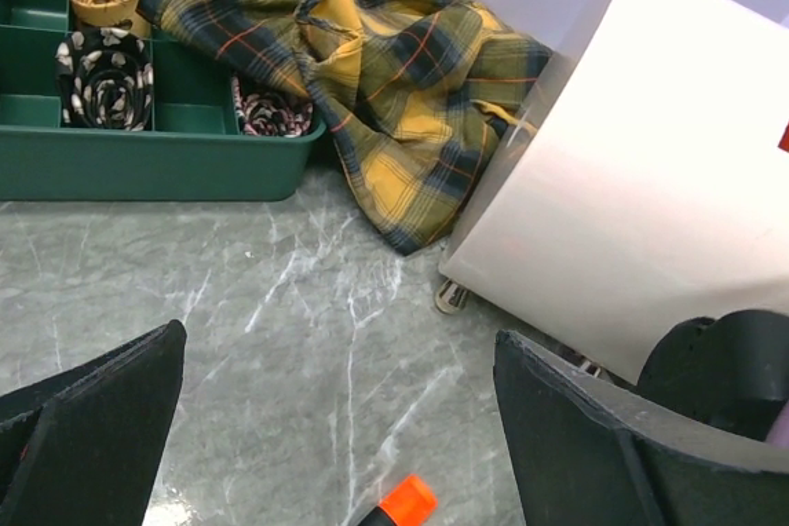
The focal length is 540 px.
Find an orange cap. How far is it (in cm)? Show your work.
Pixel: (411, 503)
Edges: (392, 521), (429, 489)
Size in the image = √((429 − 392)² + (521 − 489)²) = 49 px
Real size ≈ 3.2 cm
Depth = focal length × real size / size in the image = 540 × 3.2 / 49 = 35.3 cm
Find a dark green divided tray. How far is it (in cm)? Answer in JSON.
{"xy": [4, 149], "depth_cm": 33.8}
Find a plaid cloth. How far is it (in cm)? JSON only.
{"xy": [417, 79], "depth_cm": 44.6}
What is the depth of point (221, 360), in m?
0.375
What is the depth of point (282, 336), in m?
0.398
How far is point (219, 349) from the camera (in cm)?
37.9
